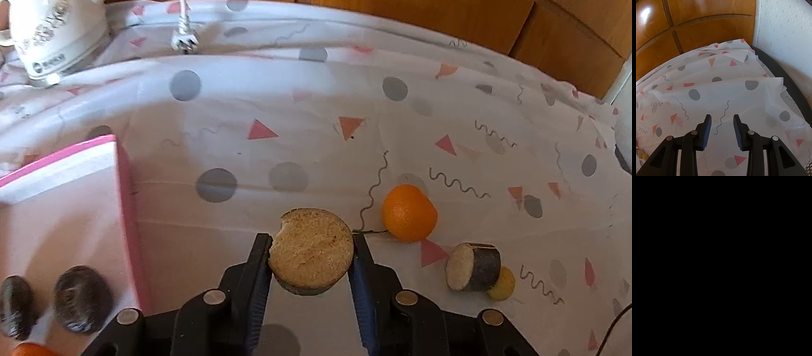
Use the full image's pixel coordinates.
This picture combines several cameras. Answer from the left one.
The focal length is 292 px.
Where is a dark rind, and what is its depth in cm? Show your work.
Pixel: (312, 250)
Edge pixels: (272, 239), (350, 265)
Span in the image = √((350 - 272)² + (265 - 239)²) = 82 px
Physical span ≈ 3.0 cm
Depth = focal length × physical span / span in the image = 292 × 3.0 / 82 = 10.7 cm
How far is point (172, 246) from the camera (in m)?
0.17
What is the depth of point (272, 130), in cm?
24.8
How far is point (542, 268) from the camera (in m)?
0.19
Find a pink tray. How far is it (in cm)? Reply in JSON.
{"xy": [124, 194], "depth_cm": 16.2}
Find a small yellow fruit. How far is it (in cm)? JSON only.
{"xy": [503, 282], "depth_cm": 16.2}
